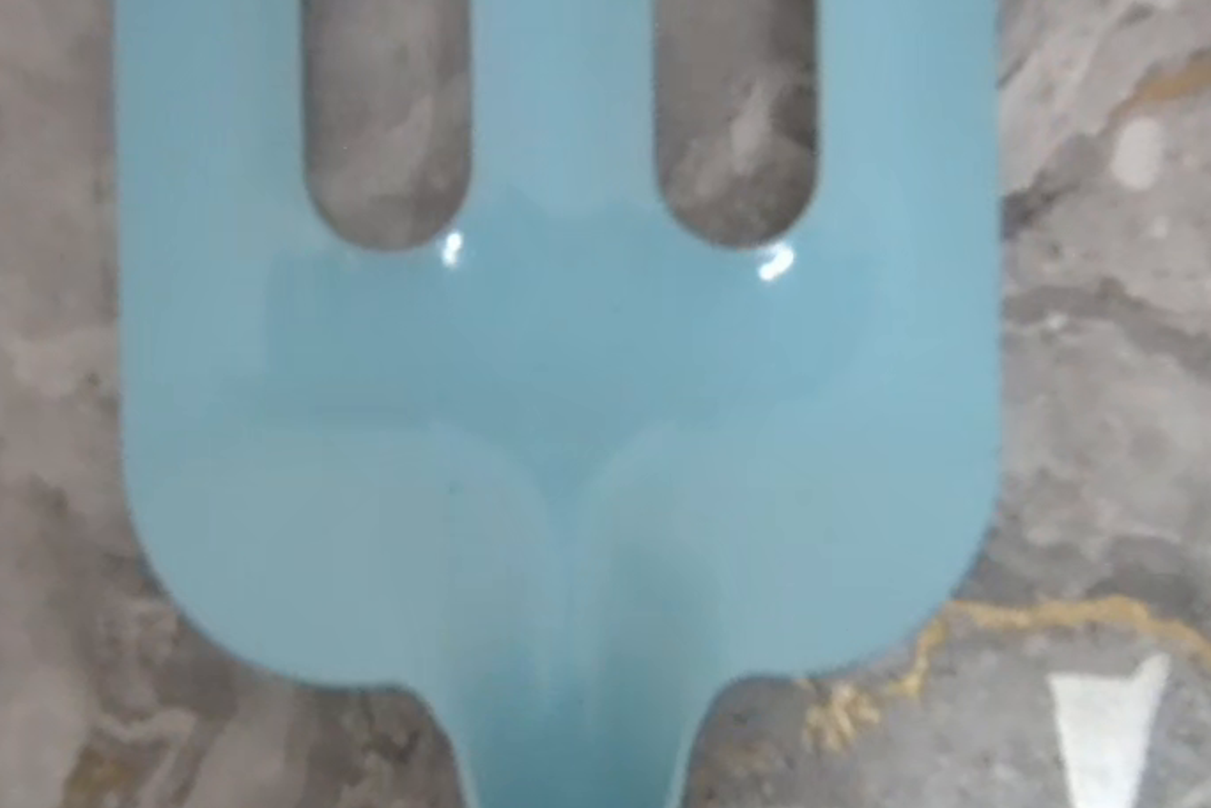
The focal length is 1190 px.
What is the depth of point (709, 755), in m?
0.09
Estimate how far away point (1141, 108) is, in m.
0.09
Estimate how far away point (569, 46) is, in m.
0.09
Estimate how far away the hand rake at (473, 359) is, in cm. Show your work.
True size ≈ 6.6 cm
Endpoints: (121, 359), (999, 359)
Size in the image = 999 - 121 = 878 px
Distance = focal length * true size / size in the image = 1190 * 6.6 / 878 = 8.9 cm
